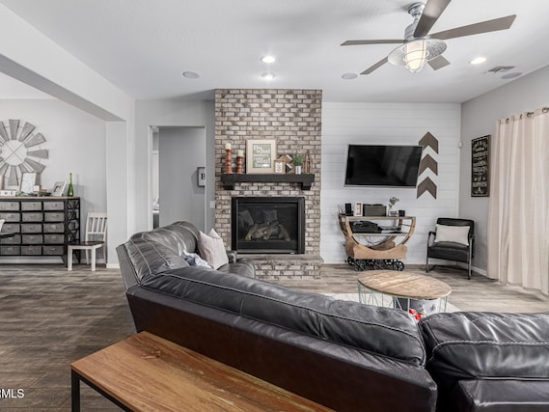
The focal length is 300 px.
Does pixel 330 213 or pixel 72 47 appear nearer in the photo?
pixel 72 47

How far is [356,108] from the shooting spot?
17.1 ft

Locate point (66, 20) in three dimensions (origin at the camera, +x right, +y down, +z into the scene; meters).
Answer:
(-1.87, -1.66, 2.64)

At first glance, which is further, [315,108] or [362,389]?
[315,108]

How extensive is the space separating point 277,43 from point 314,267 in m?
2.93

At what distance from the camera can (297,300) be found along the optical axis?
1.03 metres

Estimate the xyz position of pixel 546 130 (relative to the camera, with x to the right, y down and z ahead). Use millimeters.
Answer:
(3177, -880, 3645)

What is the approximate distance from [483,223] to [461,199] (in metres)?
0.62

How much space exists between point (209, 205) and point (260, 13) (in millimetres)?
3109

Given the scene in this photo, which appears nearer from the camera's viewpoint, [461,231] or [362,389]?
[362,389]

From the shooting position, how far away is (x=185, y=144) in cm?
599

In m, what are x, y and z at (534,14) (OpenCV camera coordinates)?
(2.22, -1.64, 2.67)

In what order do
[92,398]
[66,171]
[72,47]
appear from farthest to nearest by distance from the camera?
1. [66,171]
2. [72,47]
3. [92,398]

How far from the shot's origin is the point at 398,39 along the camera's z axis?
10.1ft

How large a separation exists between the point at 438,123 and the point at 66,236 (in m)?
6.46

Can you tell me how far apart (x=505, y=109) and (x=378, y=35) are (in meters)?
2.67

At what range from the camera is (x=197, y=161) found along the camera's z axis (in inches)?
235

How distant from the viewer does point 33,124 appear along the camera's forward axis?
508 centimetres

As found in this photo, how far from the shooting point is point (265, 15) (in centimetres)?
261

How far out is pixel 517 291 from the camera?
3.97m

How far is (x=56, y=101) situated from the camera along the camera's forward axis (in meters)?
5.12

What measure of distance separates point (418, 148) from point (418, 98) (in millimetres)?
850

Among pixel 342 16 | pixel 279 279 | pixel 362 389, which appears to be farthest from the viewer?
pixel 279 279
